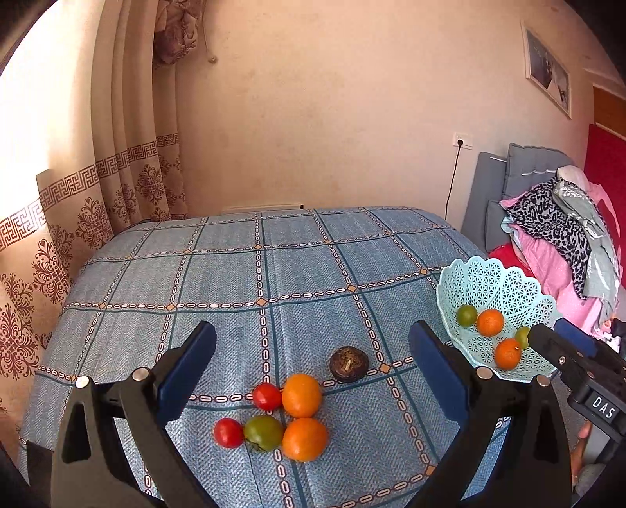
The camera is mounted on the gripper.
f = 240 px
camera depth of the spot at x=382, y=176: 47 in.
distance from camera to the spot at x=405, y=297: 13 in.
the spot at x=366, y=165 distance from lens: 45 in.
